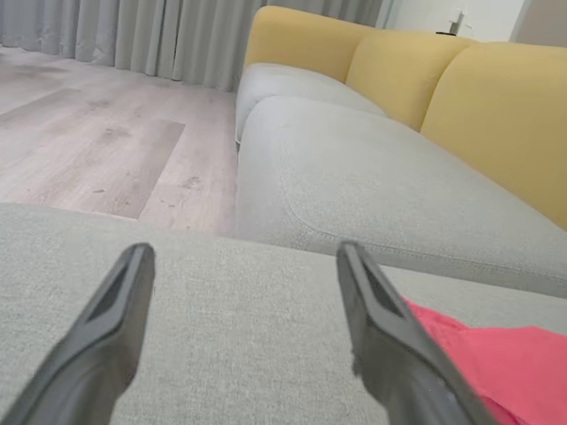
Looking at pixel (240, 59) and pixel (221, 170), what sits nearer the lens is pixel (221, 170).
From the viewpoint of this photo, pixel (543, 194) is 101 centimetres away.
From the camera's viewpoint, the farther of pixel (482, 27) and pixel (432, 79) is pixel (482, 27).
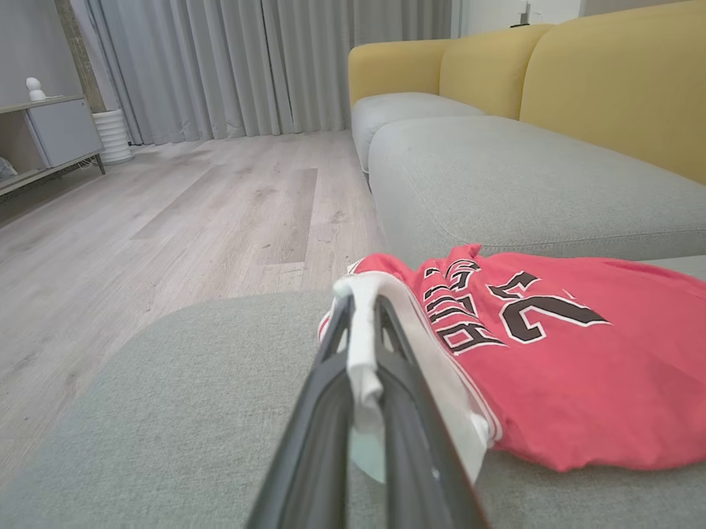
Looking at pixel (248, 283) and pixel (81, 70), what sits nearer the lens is pixel (248, 283).
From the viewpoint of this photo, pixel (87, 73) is 251 centimetres away.
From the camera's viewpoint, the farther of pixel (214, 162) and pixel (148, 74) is pixel (148, 74).
